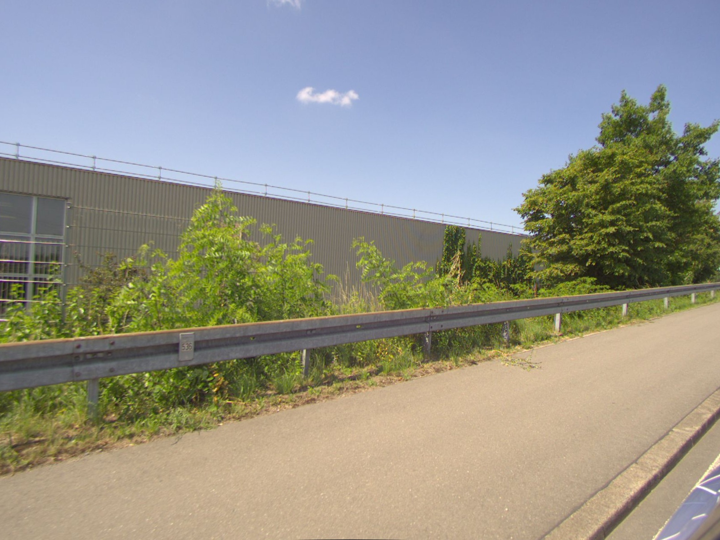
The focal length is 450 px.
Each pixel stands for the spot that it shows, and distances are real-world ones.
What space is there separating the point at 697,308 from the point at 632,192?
5.33 m

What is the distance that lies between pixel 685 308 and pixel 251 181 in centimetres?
2182

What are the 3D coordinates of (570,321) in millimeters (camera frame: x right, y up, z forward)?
(4516, -1066, 9697)

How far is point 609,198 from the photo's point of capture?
737 inches

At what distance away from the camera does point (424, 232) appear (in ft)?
114

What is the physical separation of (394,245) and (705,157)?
60.5 feet

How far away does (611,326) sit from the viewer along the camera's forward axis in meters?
9.70

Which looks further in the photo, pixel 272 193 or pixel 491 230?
pixel 491 230

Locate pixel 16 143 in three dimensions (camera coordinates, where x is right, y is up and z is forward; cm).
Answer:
(-1591, 562, 2035)

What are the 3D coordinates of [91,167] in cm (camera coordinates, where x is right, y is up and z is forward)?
(-1346, 496, 2206)

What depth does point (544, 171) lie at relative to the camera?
19.6 m

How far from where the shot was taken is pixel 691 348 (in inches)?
301

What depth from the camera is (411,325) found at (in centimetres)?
558

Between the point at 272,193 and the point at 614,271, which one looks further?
the point at 272,193

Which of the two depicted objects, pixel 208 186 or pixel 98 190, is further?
pixel 208 186

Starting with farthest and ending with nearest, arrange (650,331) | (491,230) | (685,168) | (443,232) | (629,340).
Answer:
(491,230)
(443,232)
(685,168)
(650,331)
(629,340)

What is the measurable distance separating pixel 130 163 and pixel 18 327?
2114 cm

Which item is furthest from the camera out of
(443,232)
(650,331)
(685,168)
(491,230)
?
(491,230)

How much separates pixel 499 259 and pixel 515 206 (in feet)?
64.0

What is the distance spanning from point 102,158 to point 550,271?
71.7 ft

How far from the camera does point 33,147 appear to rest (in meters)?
20.7

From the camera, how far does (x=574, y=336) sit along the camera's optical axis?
8374mm

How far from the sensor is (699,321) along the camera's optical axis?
11192 millimetres
